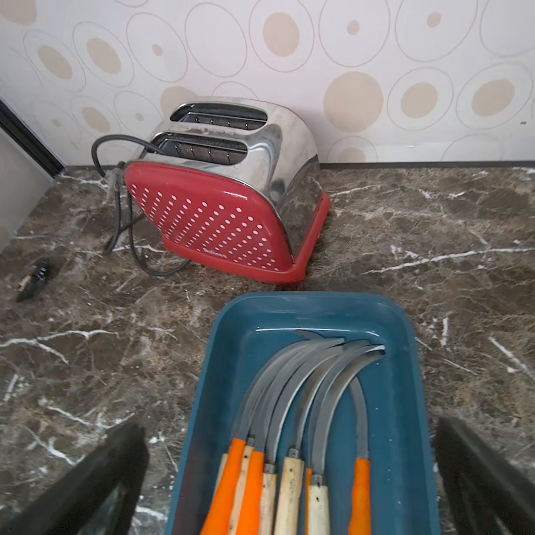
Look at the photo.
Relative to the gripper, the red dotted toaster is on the left.
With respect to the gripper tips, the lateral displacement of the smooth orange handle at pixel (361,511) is three inches to the right.
